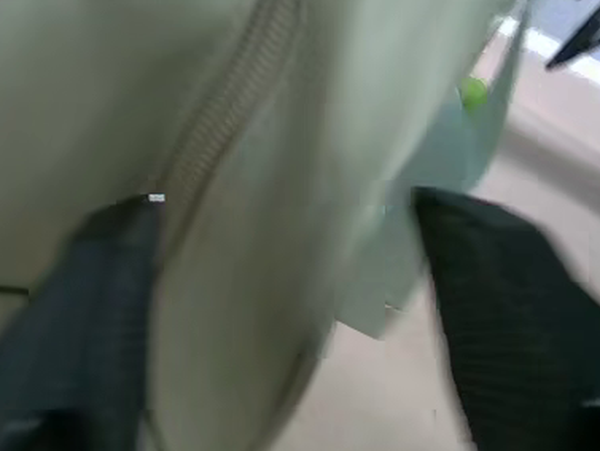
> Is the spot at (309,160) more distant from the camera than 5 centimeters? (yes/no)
Yes.
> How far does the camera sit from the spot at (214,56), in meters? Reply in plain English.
The camera is separated from the spot at (214,56) by 0.103 meters.
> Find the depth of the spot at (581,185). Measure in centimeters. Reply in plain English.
The spot at (581,185) is at a depth of 49.8 centimeters.
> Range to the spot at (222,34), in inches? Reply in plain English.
The camera sees the spot at (222,34) at a depth of 4.0 inches.
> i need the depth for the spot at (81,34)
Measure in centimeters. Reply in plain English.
Measured from the camera, the spot at (81,34) is 10.1 centimeters away.
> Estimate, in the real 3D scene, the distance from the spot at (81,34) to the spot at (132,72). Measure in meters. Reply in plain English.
The straight-line distance between the spot at (81,34) and the spot at (132,72) is 0.011 meters.
